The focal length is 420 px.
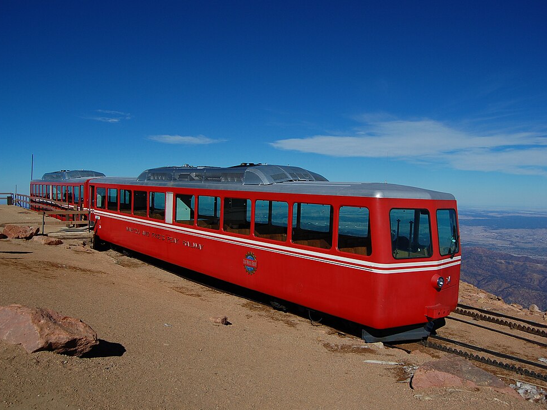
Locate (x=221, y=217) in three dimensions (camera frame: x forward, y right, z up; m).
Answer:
(10.27, -1.27, -0.32)

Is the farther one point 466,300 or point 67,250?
point 67,250

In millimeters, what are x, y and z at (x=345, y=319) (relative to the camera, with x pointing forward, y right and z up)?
(7894, 1357, -2161)

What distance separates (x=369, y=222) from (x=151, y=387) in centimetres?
414

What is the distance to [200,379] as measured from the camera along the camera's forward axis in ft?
17.1

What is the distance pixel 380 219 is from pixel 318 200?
1.43m

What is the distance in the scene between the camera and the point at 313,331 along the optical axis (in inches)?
321

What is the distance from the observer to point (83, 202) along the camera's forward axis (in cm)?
1996

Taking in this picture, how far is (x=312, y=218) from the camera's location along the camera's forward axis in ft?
27.7

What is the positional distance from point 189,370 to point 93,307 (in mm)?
3217

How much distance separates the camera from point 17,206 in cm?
3802

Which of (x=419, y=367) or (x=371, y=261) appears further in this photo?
(x=371, y=261)

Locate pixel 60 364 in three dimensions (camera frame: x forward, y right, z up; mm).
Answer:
(4653, -2329, -1749)

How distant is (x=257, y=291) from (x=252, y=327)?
1.78 meters

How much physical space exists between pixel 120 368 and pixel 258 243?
444 centimetres

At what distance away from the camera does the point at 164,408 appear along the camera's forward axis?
4.36 metres

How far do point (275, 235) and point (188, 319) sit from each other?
251 centimetres

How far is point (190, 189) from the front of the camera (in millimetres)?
11466

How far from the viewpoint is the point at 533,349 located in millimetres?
7932

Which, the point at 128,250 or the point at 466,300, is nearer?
the point at 466,300

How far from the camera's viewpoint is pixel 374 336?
748 centimetres

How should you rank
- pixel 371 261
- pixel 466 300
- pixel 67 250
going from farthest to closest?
pixel 67 250 > pixel 466 300 > pixel 371 261

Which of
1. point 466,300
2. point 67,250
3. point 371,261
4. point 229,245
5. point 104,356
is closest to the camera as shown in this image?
point 104,356
